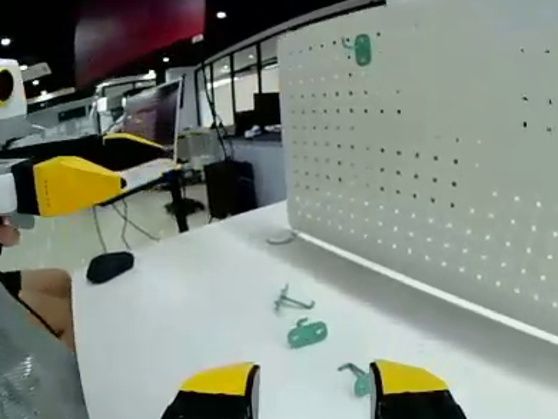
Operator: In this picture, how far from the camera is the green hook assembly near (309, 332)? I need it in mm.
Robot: 297mm.
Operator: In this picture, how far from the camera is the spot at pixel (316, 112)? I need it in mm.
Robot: 448mm.
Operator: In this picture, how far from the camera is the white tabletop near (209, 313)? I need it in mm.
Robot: 367mm.
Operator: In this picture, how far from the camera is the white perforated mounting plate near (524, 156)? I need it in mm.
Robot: 220mm.
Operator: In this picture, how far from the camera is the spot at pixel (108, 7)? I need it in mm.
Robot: 649mm.
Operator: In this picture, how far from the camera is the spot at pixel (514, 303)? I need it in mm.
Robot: 254mm.
